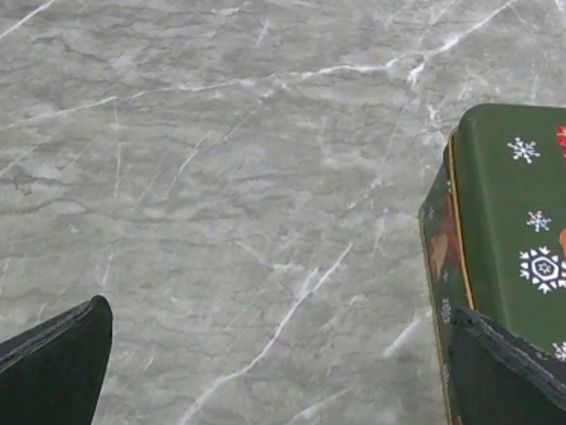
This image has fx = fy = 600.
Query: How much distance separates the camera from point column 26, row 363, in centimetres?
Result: 10.6 cm
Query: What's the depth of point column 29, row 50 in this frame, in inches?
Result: 13.5 in
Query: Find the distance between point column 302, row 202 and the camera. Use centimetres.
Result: 29.2 cm
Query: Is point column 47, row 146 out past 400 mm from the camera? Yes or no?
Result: No
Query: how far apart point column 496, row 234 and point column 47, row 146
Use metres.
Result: 0.218 m
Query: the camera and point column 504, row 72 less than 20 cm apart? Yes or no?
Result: No
